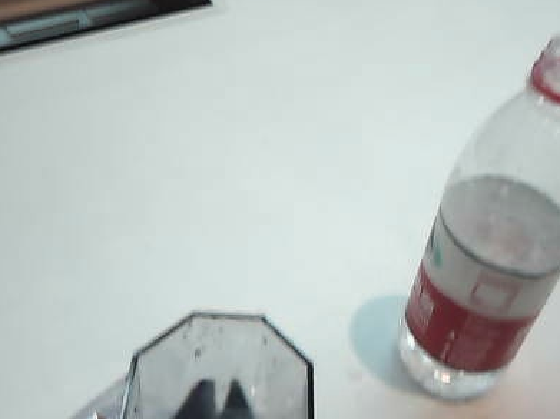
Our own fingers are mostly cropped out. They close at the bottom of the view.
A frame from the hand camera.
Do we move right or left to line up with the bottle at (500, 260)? Right.
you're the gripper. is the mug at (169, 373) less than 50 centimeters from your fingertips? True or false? True
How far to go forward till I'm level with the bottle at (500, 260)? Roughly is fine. 17 centimeters in the pointing direction.
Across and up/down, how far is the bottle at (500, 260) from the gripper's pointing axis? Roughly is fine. Shift 11 centimeters to the right and 11 centimeters down.
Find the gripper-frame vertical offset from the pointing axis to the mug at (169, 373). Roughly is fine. In the gripper's frame, the vertical correction needed to align with the mug at (169, 373) is 16 centimeters down.
